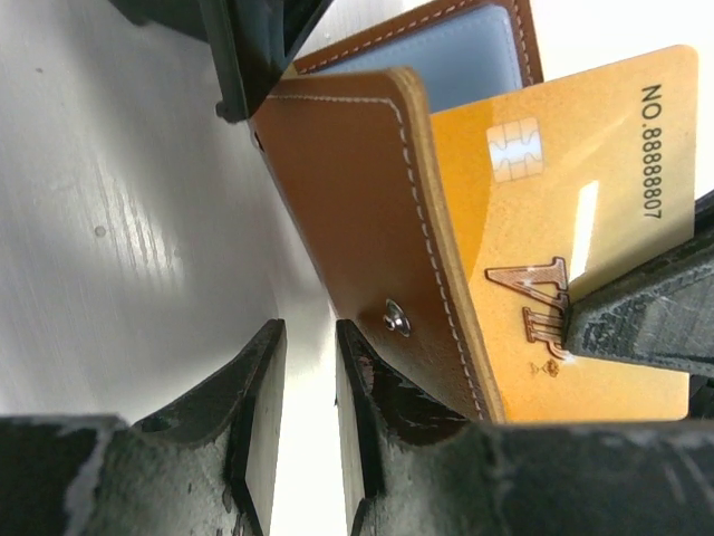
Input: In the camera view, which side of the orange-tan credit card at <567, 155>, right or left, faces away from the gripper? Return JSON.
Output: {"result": "right"}
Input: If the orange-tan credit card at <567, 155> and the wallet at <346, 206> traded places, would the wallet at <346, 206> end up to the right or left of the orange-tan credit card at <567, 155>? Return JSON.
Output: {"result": "right"}
